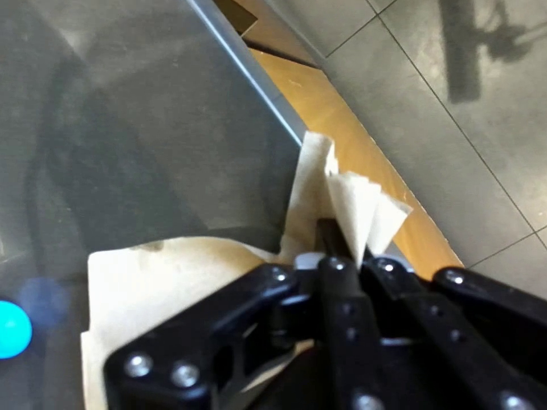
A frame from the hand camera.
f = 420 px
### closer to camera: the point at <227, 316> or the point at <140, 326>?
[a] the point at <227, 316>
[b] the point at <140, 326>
a

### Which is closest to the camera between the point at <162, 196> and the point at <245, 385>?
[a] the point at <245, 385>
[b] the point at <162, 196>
a

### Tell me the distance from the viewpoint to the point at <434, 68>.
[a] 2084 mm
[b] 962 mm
b

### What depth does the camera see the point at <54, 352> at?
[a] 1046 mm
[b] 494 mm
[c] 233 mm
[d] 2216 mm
c

